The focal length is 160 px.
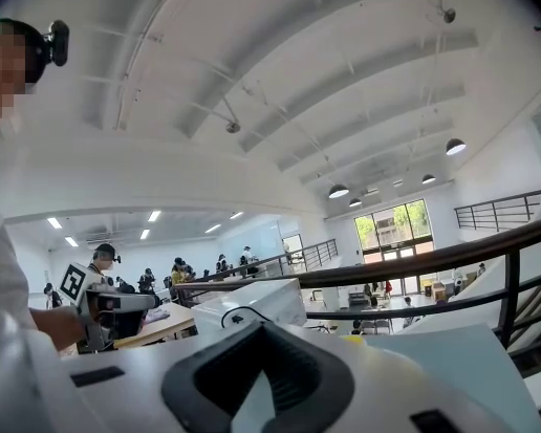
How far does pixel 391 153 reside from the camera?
471.7cm

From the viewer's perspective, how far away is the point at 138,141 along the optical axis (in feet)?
6.314

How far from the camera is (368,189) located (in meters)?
5.756

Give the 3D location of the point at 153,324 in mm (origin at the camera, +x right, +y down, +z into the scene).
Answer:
(-1108, 977, 1060)

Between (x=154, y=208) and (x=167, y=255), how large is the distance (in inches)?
182.79

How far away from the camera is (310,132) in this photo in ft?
12.330

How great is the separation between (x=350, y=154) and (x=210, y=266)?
6809mm

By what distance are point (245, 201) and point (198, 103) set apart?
2042mm

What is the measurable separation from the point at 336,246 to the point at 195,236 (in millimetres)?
6182

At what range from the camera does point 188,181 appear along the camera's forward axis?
247.3 centimetres

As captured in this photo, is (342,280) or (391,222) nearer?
(342,280)

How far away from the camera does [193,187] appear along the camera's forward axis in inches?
99.27

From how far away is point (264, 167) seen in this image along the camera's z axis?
4.404 meters

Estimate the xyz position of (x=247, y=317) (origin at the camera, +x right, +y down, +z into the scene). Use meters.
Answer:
(-0.071, 0.316, 0.435)

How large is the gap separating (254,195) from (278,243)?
8.107ft

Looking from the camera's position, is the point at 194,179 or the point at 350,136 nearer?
the point at 194,179

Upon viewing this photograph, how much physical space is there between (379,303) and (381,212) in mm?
3985

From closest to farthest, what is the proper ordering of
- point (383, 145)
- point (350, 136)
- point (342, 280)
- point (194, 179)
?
1. point (342, 280)
2. point (194, 179)
3. point (350, 136)
4. point (383, 145)

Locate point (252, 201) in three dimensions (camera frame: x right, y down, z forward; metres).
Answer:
(-0.412, -0.335, 3.578)

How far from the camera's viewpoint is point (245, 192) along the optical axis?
3.509 metres

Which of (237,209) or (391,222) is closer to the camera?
(237,209)

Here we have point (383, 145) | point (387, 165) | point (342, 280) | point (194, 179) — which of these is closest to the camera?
point (342, 280)

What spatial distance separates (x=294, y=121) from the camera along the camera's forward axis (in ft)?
10.462
